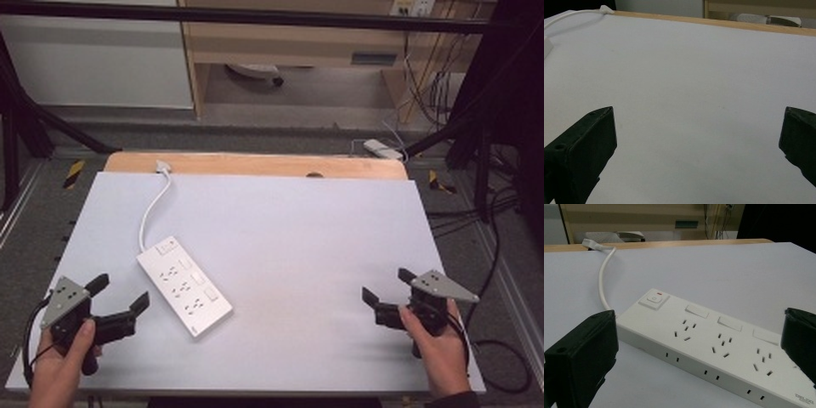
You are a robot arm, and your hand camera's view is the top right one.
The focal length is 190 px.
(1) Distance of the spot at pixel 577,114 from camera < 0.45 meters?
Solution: Yes
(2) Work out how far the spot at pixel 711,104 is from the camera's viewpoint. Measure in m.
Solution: Close to 0.219 meters.
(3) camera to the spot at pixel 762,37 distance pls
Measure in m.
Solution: Somewhere near 0.342 meters.
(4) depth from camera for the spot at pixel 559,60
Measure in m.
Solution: Somewhere near 0.343 meters.
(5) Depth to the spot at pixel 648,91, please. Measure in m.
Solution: 0.250 meters from the camera.
